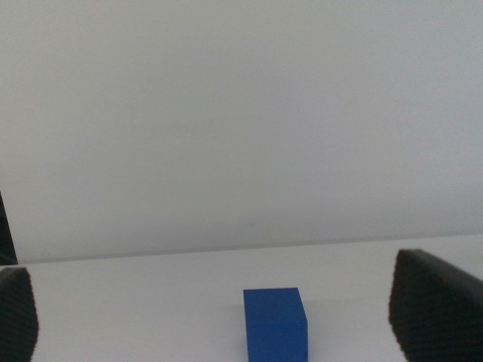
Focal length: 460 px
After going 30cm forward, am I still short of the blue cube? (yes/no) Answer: No.
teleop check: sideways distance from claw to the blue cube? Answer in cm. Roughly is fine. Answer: About 6cm to the right, I think.
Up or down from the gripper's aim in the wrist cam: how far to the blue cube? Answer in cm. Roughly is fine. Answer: Target offset 16cm down.
